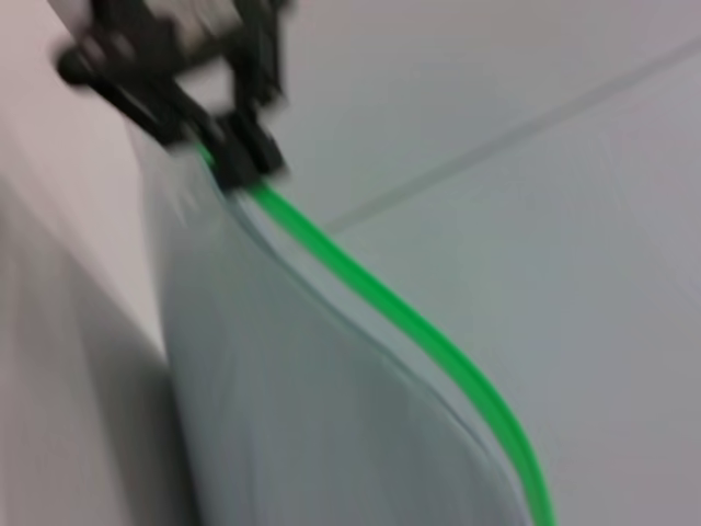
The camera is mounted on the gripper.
What is the distance between the camera and pixel 632,357, in cm? -> about 46.7 cm
How far away does pixel 584,281 sit from the point where this was shot, in cm? -> about 50.1 cm
How far from the camera would you say pixel 497,75 is, in cm? -> about 61.0 cm
Find the depth of pixel 448,137. Use cm. -> about 58.9 cm
